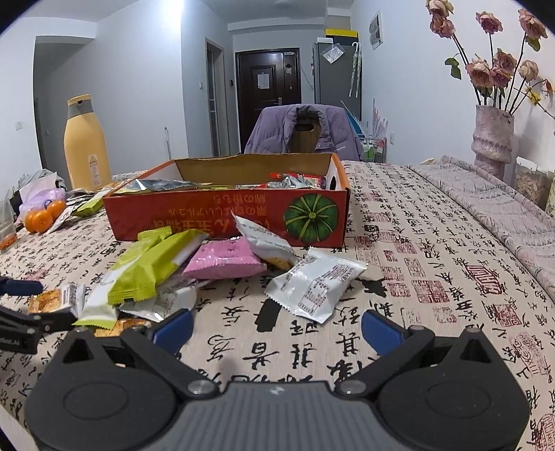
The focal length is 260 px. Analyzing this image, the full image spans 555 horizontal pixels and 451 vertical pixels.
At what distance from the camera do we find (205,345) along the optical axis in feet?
0.594

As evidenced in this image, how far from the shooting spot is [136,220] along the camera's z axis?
0.308 metres

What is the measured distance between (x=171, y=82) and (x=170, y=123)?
48.8cm

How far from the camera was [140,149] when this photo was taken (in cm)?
263.0

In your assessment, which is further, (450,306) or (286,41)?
(286,41)

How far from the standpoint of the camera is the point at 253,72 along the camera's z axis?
390.1cm

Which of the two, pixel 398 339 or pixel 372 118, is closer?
pixel 398 339

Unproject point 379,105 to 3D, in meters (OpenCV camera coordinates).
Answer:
(0.912, -1.309, 1.936)

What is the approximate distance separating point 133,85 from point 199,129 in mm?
1060

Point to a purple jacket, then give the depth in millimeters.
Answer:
(275, 130), 1199 millimeters

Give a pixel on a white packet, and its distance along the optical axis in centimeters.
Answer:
[317,281], 21.3 centimeters

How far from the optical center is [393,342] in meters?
0.096

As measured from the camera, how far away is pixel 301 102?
13.663 ft

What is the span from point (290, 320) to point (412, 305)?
0.111m

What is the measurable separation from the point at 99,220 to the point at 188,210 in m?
0.278

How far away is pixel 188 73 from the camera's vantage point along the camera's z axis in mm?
2344

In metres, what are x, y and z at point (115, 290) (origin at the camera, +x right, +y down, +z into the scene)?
(-0.135, 0.033, 0.182)

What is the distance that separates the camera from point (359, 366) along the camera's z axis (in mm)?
159

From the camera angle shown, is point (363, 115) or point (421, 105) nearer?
point (421, 105)
